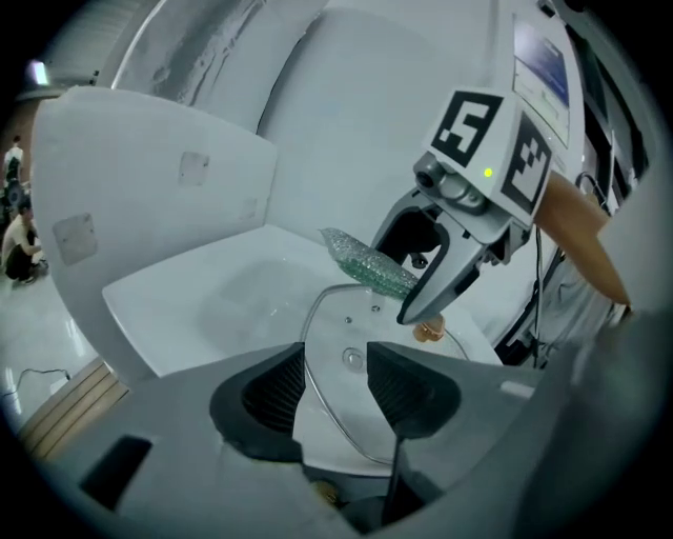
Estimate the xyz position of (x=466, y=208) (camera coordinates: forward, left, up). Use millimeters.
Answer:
(95, -96, 43)

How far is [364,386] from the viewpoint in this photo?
0.889 feet

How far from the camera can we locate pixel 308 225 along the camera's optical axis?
0.465 m

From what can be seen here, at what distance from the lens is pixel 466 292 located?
436 mm

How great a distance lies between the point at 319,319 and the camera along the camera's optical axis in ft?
1.102

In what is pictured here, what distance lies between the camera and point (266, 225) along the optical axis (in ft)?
1.414

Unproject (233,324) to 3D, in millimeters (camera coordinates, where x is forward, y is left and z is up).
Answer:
(197, 148, -84)

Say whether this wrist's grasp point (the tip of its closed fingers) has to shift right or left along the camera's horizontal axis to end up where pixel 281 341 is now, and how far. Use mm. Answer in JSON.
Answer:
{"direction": "left", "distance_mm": 112}

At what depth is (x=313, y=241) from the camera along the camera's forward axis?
47.8 centimetres

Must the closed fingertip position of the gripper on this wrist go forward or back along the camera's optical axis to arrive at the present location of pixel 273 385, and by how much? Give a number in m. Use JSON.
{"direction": "back", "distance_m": 0.054}

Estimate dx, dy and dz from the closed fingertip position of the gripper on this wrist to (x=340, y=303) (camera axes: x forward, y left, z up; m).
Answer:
(0.226, 0.002, -0.027)

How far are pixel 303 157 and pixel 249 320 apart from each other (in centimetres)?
43.8

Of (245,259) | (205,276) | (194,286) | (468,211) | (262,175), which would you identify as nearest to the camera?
(468,211)

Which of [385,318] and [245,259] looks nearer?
[245,259]

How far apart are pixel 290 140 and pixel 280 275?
39.4cm

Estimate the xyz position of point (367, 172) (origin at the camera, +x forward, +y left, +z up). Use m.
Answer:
(0.388, -0.081, 0.256)

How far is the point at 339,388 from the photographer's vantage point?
254mm

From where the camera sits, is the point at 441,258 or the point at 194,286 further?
the point at 194,286

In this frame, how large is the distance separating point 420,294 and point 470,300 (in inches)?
20.00

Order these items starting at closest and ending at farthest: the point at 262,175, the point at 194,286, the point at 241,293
1. the point at 194,286
2. the point at 241,293
3. the point at 262,175

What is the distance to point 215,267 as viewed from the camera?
21.8cm

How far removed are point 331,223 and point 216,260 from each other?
1.023 ft

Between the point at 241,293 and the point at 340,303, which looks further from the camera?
the point at 340,303

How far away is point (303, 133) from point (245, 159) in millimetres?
193

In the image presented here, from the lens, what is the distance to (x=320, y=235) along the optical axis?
468 mm

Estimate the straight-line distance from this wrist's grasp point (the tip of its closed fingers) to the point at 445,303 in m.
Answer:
0.086
